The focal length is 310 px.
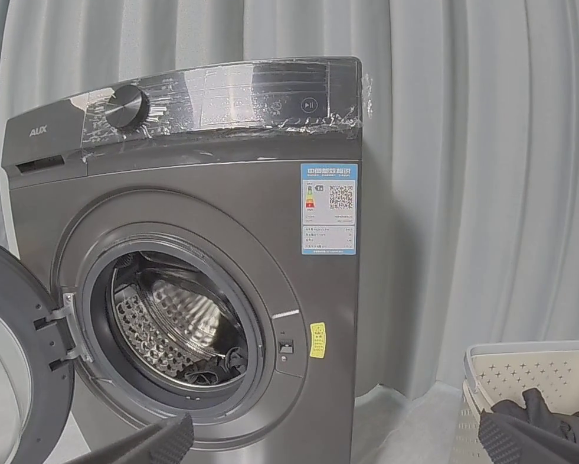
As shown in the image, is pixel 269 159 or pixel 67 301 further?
pixel 67 301

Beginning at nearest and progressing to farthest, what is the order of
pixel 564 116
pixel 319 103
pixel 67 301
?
pixel 319 103
pixel 67 301
pixel 564 116

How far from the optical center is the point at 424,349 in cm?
82.3

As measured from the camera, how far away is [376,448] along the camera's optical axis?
26.99 inches

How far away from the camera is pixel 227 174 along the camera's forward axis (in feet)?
1.235

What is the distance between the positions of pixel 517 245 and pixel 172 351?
965 mm

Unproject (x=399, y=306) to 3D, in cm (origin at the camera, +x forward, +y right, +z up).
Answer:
(85.1, 32.4, -21.9)

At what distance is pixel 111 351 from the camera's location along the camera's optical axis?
1.644 ft

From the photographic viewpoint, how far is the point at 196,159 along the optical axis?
14.89 inches

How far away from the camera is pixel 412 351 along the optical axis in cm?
83.2

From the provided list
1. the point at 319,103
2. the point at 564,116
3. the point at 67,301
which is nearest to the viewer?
the point at 319,103

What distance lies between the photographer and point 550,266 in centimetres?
70.2

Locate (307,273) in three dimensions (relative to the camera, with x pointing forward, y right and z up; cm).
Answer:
(38.7, 2.2, -5.3)

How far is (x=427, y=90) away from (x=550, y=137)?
1.256 ft

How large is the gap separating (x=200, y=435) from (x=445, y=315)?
0.769 metres

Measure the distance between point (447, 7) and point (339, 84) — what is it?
610 millimetres

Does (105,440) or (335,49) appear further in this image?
(335,49)

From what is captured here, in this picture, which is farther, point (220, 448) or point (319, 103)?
point (220, 448)

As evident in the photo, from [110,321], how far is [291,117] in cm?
48.3

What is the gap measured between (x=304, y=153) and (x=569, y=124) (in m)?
0.820

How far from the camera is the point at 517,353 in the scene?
53.6 centimetres

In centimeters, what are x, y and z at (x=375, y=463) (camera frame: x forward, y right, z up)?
(63.8, 21.0, -59.7)

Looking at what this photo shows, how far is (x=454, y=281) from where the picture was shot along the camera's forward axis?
838 mm
